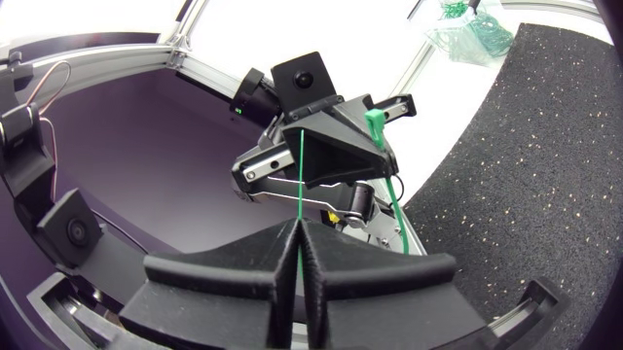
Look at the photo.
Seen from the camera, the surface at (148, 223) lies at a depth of 109.8 centimetres.
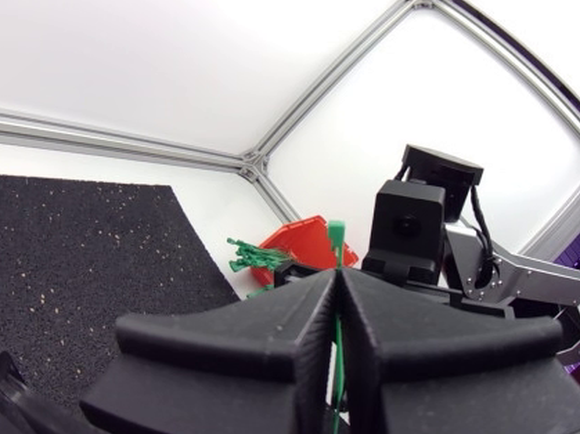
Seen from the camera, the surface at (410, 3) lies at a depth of 67.9 centimetres.
